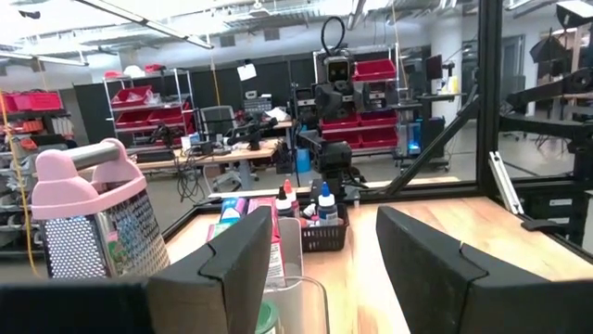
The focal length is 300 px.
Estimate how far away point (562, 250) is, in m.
0.466
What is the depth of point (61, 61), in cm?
450.8
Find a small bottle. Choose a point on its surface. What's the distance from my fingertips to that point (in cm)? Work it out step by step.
Where the fingertips would meet: pixel (326, 222), depth ~ 11.0 cm
Small bottle: pixel (326, 200), depth ~ 52.5 cm
Forward = object depth - fingertip depth = 52.5 - 11.0 = 41.5 cm
Right of the fingertips ~ 3.8 cm
Down from the fingertips ~ 3.5 cm
Distance = sqrt(forward**2 + right**2 + down**2) = sqrt(41.5**2 + 3.8**2 + 3.5**2) = 41.8 cm
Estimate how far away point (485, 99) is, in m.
0.667
